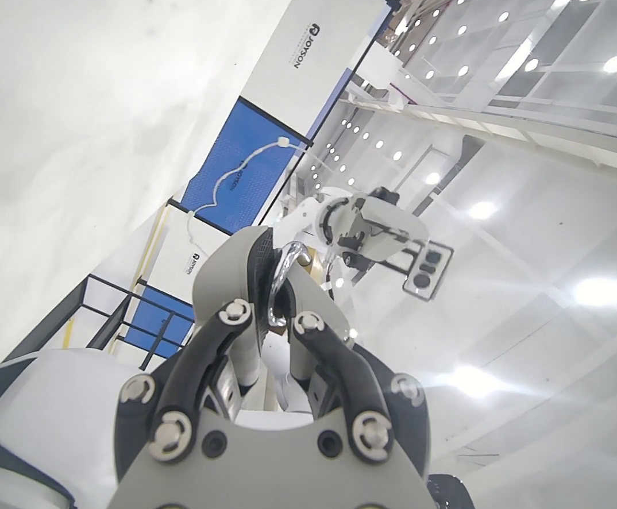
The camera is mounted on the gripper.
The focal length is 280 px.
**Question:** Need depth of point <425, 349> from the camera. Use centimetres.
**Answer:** 714 centimetres

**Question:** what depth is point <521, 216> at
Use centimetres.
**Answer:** 626 centimetres

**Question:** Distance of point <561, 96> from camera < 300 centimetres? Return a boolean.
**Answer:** false

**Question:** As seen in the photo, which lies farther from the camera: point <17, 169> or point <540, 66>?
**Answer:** point <540, 66>

